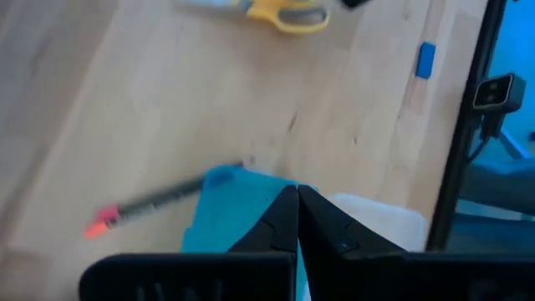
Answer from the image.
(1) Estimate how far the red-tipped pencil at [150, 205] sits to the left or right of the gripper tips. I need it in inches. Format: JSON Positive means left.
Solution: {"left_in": 5.7}
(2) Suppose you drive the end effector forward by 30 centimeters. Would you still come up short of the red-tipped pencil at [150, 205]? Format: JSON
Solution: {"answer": false}
